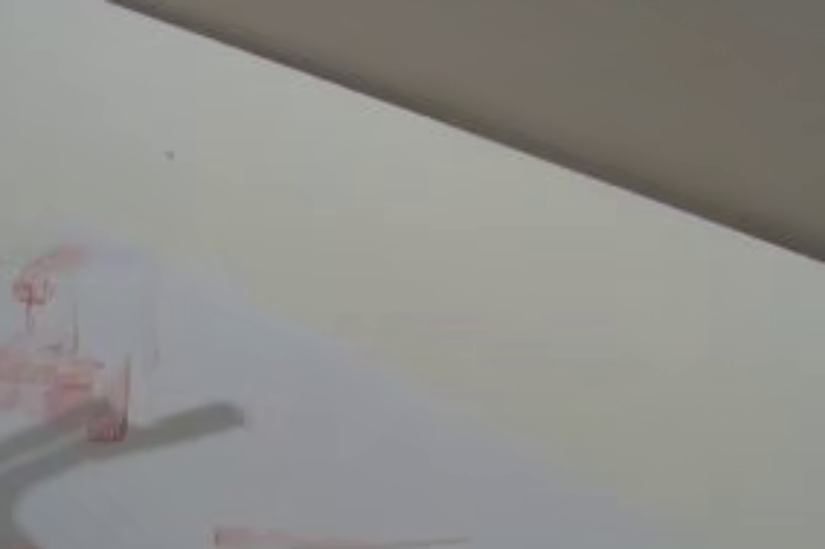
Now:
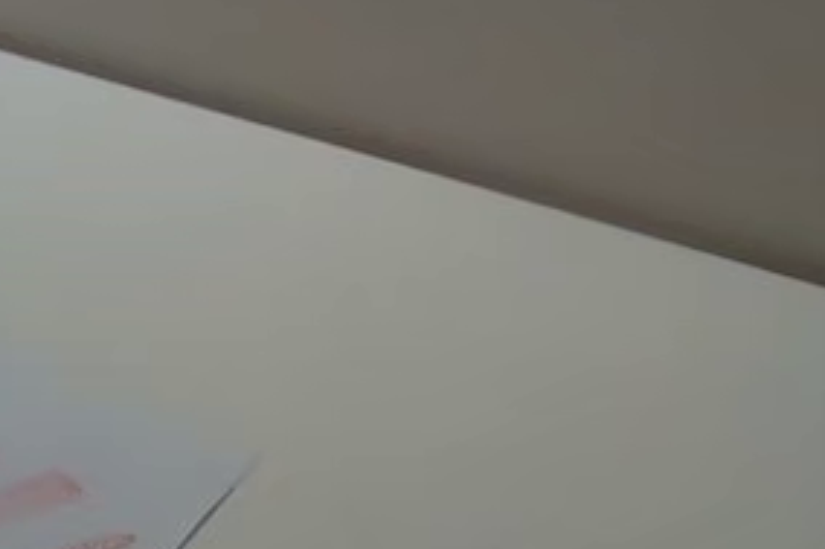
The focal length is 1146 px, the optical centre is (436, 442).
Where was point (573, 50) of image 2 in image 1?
out of view
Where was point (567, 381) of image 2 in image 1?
out of view
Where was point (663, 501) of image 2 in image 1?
out of view
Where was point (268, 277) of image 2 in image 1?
out of view
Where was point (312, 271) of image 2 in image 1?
out of view
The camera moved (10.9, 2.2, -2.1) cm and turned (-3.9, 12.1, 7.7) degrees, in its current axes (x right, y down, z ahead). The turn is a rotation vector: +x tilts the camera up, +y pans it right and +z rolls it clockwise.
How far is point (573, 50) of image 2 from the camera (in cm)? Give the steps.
In image 1: out of view, so can't triangulate
Estimated depth ~ 36.6 cm
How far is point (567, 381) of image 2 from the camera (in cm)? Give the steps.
In image 1: out of view, so can't triangulate
Estimated depth ~ 30.8 cm
